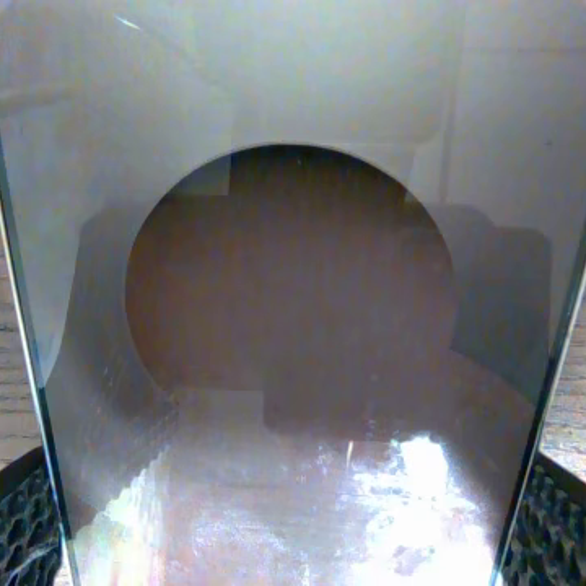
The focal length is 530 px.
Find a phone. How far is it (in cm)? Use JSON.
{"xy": [303, 176], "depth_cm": 6.4}
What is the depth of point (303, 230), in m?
0.067
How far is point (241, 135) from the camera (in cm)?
6.2
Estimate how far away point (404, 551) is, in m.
0.089
